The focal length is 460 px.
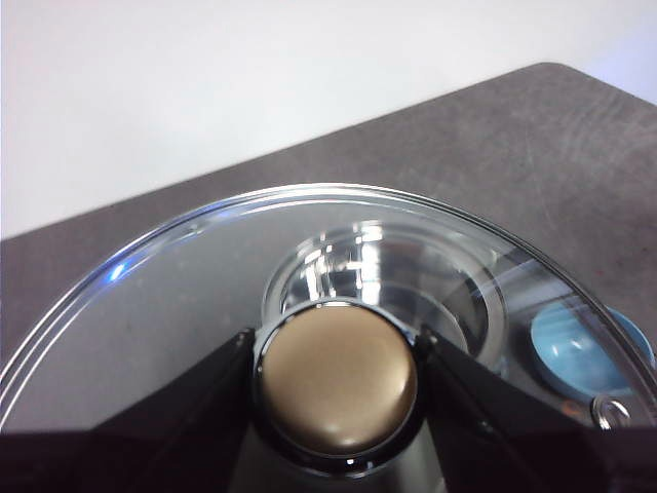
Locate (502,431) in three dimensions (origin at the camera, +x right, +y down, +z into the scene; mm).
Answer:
(28, 31, 78)

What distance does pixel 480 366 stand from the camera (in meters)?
0.104

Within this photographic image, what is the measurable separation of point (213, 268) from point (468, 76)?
0.975 metres

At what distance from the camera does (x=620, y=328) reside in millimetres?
171

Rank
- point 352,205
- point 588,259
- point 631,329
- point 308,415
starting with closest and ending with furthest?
point 308,415 < point 352,205 < point 631,329 < point 588,259

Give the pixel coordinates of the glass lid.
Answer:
(206, 278)

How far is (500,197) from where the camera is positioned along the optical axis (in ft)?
2.501

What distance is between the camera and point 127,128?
76.0cm

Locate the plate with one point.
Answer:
(575, 344)

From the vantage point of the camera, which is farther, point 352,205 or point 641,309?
point 641,309

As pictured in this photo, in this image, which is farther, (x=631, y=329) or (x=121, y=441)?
(x=631, y=329)

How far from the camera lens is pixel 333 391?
0.330ft

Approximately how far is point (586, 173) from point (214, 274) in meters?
0.772

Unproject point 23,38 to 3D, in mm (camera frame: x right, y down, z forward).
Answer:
(-418, -279, 621)

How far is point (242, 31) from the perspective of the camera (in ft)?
2.466

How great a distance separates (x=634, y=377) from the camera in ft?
0.533

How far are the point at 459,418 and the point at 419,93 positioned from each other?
0.984 m

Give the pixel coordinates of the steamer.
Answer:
(380,267)

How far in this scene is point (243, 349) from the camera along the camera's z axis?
0.114 m

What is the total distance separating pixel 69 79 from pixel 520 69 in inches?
36.44
